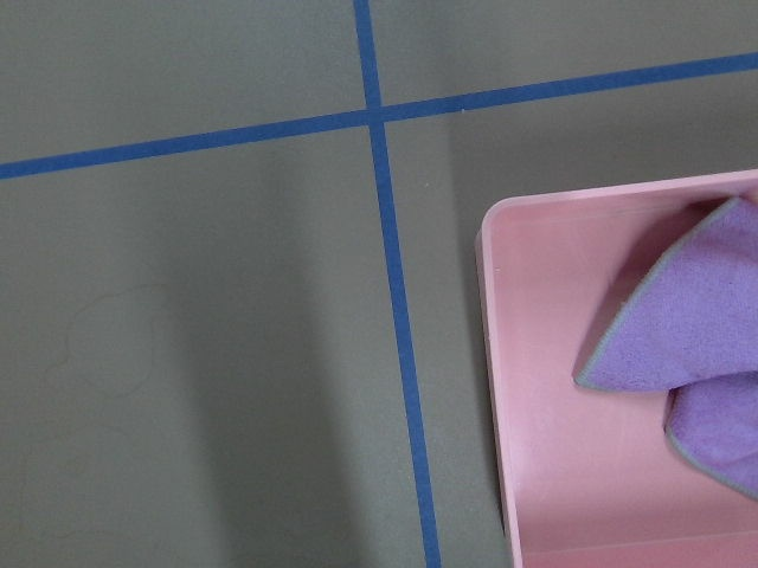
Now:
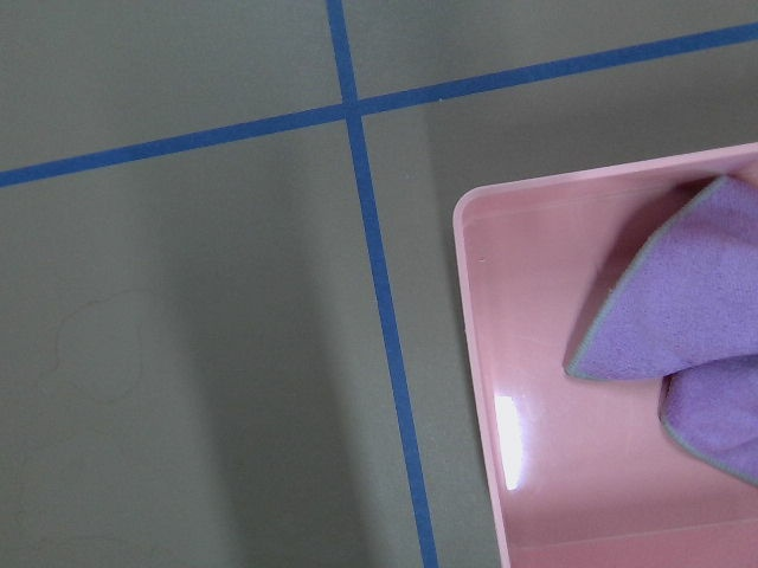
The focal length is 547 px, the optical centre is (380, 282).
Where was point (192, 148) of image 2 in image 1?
[214, 146]
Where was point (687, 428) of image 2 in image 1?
[691, 441]
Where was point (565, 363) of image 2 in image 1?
[575, 373]
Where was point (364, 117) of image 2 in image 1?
[386, 124]
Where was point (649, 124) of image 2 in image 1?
[665, 144]
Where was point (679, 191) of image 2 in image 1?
[692, 210]
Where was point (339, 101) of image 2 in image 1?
[362, 106]
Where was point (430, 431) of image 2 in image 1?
[439, 435]
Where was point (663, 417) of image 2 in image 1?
[668, 428]
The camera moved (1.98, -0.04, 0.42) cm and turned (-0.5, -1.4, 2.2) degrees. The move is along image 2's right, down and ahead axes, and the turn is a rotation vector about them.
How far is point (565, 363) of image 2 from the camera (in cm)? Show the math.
Match in image 1: (575, 373)
Lens distortion: small
With the camera's turn undone = (575, 373) rotated by (0.5, 1.4, -2.2) degrees = (593, 361)
Parallax in x = 593 - 565 = 28 px
Pixels from centre = 593 - 380 = 213 px
Depth = (focal length * move right - pixels from centre * move ahead) / parallax = (547 * 1.98 - 213 * 0.42) / 28 = (1083.06 - 89.46) / 28 = 993.6 / 28 = 35.5 cm
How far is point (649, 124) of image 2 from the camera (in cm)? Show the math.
Match in image 1: (665, 144)
Lens distortion: small
With the camera's turn undone = (665, 144) rotated by (0.5, 1.4, -2.2) degrees = (677, 126)
Parallax in x = 677 - 649 = 28 px
Pixels from centre = 677 - 380 = 297 px
Depth = (focal length * move right - pixels from centre * move ahead) / parallax = (547 * 1.98 - 297 * 0.42) / 28 = (1083.06 - 124.74) / 28 = 958.32 / 28 = 34.2 cm
